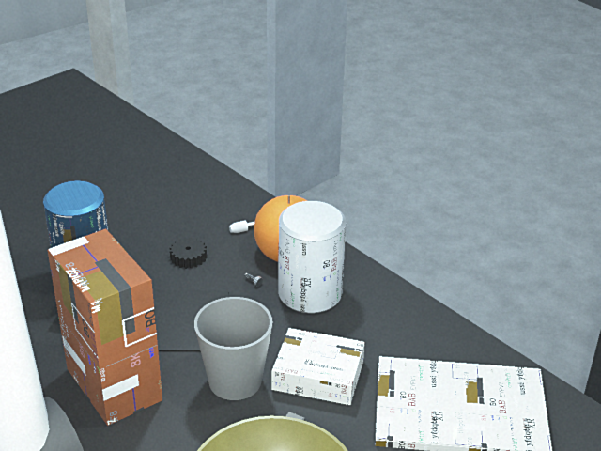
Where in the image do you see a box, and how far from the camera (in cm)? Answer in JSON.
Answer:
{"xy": [107, 324], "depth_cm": 92.1}

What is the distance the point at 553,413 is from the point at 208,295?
40.5 cm

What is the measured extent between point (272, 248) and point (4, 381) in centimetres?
47.2

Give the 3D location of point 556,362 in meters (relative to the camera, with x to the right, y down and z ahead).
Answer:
(0.628, 0.335, 2.440)

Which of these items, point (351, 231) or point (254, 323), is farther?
point (351, 231)

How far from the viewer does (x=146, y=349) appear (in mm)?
967

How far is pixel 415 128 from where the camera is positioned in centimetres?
334.3

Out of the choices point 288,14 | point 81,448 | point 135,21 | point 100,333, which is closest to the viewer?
point 81,448

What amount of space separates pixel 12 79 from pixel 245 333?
2.790m

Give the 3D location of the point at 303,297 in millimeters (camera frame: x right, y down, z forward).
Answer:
(4, 81, 1114)

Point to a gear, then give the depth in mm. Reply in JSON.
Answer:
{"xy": [188, 253], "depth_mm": 1196}

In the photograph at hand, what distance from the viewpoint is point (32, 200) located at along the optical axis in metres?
1.304

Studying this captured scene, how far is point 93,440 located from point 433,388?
1.137 feet

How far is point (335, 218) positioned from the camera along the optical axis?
43.08 inches

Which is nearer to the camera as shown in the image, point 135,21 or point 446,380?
point 446,380

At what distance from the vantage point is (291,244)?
3.541ft

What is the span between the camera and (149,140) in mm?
1432

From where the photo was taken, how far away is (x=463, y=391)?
1023 mm

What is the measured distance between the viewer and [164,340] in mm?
1088
